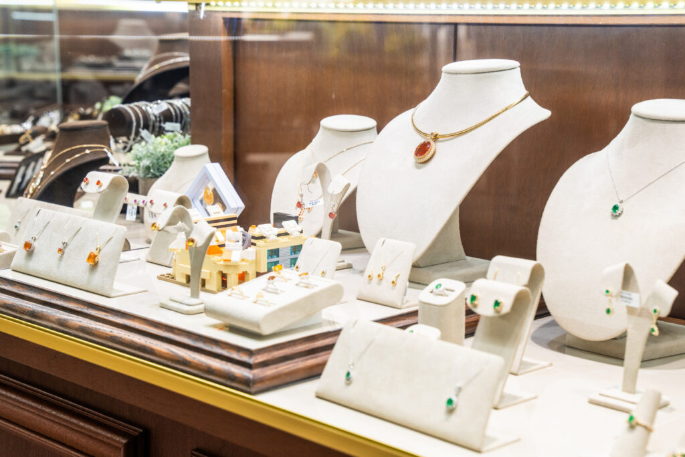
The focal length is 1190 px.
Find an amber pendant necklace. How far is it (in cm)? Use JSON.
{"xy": [433, 136], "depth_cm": 138.2}
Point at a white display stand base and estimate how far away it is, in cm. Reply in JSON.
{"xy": [451, 271], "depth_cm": 137.7}
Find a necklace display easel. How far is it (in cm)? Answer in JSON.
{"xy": [445, 166], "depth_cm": 134.7}
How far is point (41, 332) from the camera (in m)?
1.275
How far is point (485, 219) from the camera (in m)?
1.506
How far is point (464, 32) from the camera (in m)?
1.485
